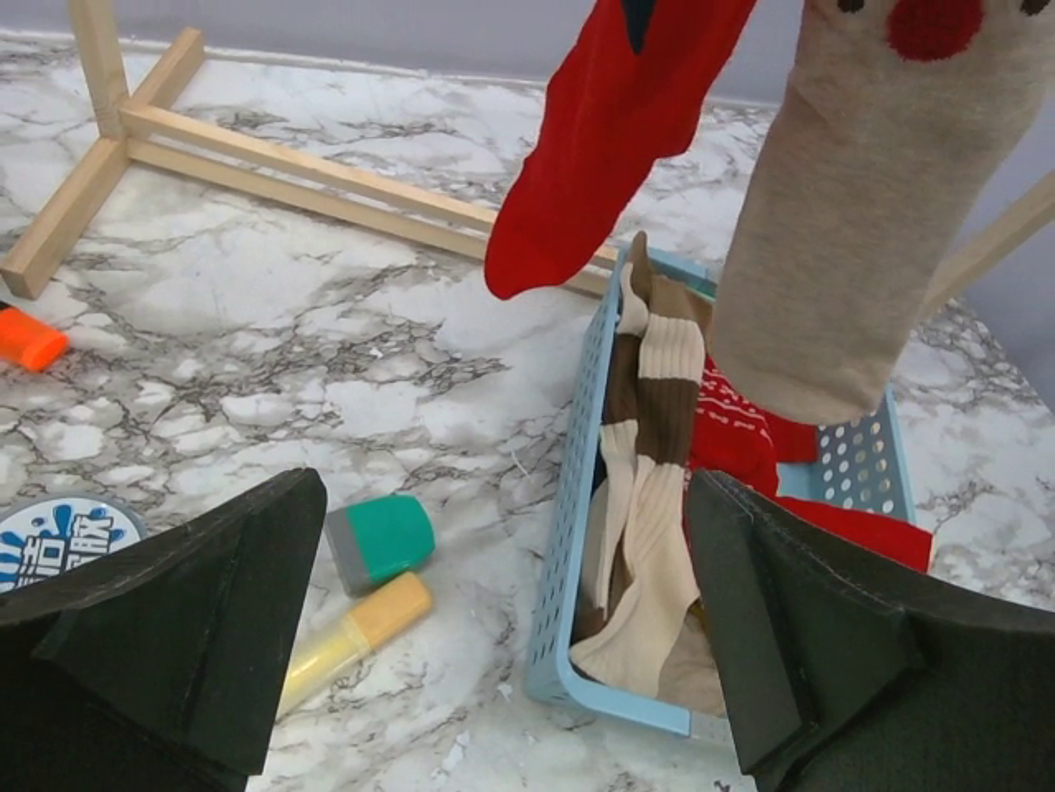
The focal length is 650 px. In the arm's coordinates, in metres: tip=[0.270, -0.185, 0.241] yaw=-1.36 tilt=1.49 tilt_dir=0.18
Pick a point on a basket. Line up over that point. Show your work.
Basket: at (859, 469)
Going straight down, the gripper lands at: (377, 684)
Error right in the image ≈ 0.298 m
Error up in the image ≈ 0.144 m
Image right, in the arm's axes = (cos(yaw), sin(yaw)) = (cos(-1.36), sin(-1.36)) = (0.209, -0.978)
Image up, in the arm's axes = (-sin(yaw), cos(yaw)) = (0.978, 0.209)
Move = error right × image right + error up × image up = 0.298 × (0.209, -0.978) + 0.144 × (0.978, 0.209) = (0.203, -0.261) m
Target = tip + move = (0.270, -0.185) + (0.203, -0.261) = (0.473, -0.446) m
Length of the move = √(0.203² + (-0.261)²) = 0.331 m
Lined up before the move (within 0.02 m)? 0.331 ≥ 0.02, so no
